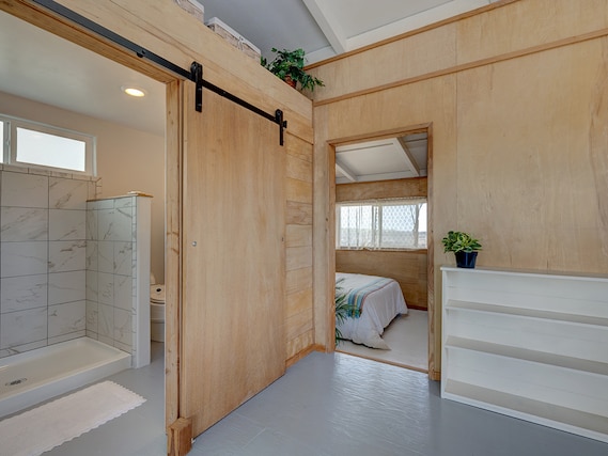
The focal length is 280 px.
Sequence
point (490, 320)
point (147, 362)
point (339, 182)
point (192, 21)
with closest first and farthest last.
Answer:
point (192, 21)
point (490, 320)
point (147, 362)
point (339, 182)

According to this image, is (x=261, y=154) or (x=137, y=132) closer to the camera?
(x=261, y=154)

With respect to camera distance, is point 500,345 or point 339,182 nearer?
point 500,345

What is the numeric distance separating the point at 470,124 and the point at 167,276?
2.30 m

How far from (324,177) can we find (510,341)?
1.97 m

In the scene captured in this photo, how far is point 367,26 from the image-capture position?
8.01 ft

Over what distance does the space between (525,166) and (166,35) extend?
2.36 m

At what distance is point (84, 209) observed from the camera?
9.92 feet

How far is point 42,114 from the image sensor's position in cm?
282

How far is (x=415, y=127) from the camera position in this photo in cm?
222

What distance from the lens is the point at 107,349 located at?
2714 mm

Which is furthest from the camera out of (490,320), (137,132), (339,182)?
(339,182)

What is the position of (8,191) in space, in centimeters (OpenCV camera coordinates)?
(-260, -32, 256)

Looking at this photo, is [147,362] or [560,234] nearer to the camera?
[560,234]

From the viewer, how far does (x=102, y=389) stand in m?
2.14

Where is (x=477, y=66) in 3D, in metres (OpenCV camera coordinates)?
(1.29, -1.19, 1.98)

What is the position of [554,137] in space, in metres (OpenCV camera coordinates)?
(1.66, -0.60, 1.75)

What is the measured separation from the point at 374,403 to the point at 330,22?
9.59 ft

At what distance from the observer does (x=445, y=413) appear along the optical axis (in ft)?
5.69

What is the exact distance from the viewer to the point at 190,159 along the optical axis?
1573 millimetres

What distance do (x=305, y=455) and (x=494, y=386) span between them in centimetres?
143

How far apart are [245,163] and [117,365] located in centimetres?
205

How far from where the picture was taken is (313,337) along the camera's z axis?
2.74 metres
